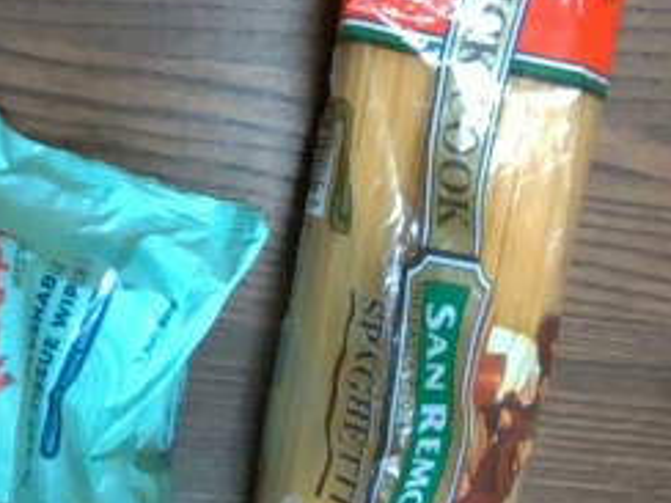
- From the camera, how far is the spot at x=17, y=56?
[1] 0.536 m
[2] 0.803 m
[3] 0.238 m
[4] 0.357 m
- [3] 0.238 m
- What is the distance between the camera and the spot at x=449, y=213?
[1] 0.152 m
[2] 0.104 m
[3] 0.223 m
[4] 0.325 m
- [3] 0.223 m
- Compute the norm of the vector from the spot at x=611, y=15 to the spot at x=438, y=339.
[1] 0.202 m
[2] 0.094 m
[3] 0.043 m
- [2] 0.094 m
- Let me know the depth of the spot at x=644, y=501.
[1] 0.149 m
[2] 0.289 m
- [2] 0.289 m
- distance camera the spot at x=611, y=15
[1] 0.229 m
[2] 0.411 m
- [1] 0.229 m
